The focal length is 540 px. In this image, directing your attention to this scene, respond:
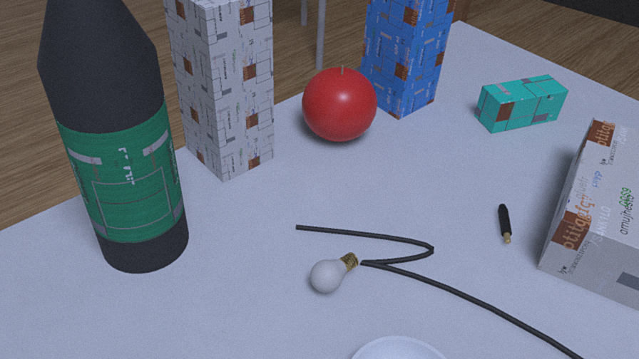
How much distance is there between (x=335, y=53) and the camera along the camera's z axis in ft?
7.400

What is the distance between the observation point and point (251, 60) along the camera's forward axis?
481 mm

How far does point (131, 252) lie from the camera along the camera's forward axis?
0.439 m

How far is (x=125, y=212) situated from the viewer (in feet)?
1.339

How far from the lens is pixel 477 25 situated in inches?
98.60

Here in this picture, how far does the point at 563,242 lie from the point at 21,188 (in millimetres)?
1566

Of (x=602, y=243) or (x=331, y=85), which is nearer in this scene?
(x=602, y=243)

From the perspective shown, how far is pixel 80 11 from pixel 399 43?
35.3 cm

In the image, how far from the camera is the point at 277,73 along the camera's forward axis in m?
2.115

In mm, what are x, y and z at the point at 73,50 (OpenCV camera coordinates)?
(-148, -78, 326)

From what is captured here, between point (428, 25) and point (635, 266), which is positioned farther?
point (428, 25)

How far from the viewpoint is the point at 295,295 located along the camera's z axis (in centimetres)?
44.9

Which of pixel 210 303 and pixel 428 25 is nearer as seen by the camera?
pixel 210 303

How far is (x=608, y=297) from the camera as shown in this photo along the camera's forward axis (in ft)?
1.506

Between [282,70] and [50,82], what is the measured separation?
1.838m

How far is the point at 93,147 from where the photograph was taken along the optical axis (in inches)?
14.35

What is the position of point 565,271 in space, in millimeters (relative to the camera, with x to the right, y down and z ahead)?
(213, 80, 466)

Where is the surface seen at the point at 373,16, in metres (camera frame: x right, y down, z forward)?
(0.060, -0.181, 0.598)

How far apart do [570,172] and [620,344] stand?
18.5 centimetres

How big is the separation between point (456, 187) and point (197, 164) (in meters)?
0.270

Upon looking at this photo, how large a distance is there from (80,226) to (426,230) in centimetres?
32.1
